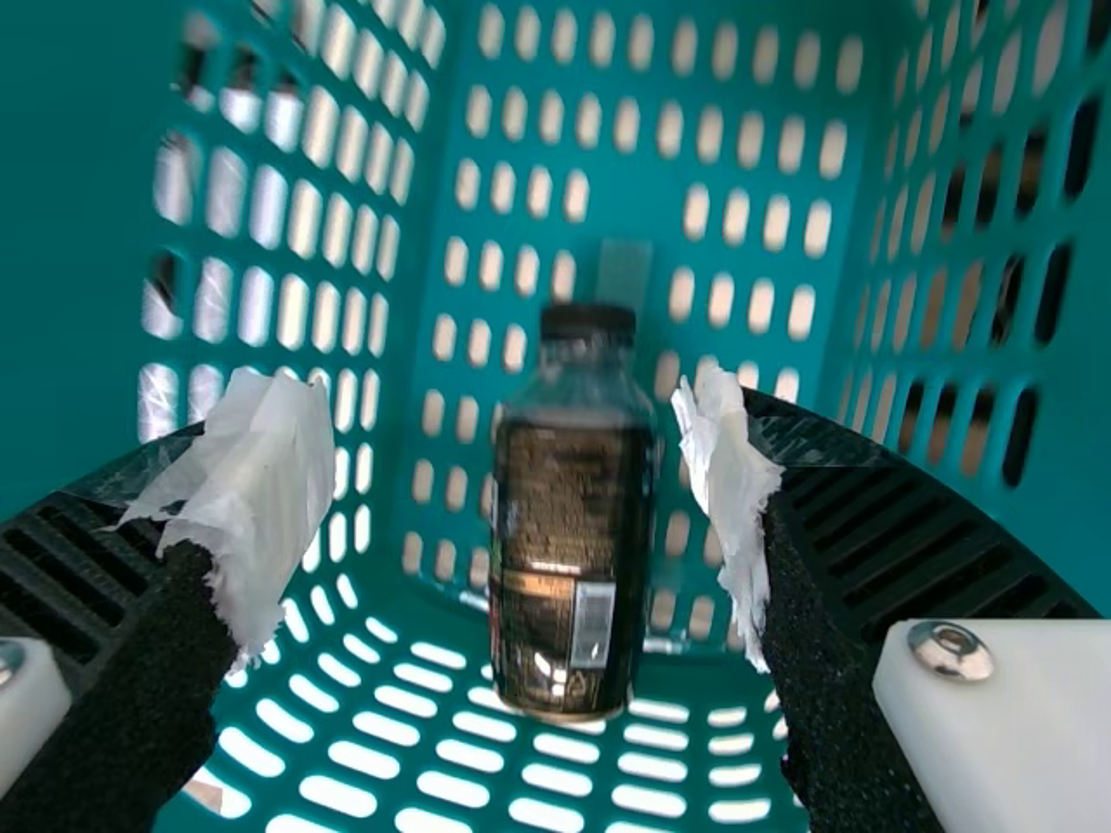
(1) When the teal basket at pixel x=865, y=186 is moved to the black cap at pixel x=561, y=320, is the motion up or down in the image?
Solution: down
(2) The bottle is the target. Which way does the teal basket at pixel x=865, y=186 have to move in the image to reach it, right or left?
Solution: left
(3) Does the bottle span more than 5.7 inches in width?
Solution: No.
